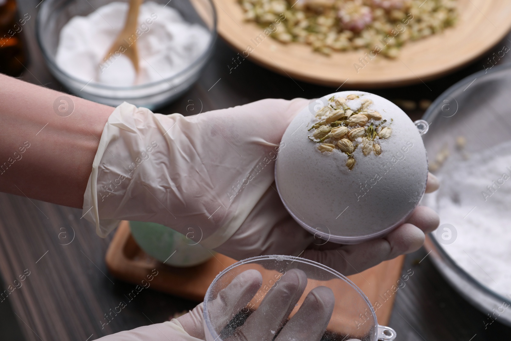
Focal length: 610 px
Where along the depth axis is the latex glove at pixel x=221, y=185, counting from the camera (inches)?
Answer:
15.0 in
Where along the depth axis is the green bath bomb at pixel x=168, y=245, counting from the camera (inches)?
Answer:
16.0 in
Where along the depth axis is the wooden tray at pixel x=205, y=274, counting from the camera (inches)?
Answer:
16.8 in
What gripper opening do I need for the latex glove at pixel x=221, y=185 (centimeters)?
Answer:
8.8 cm
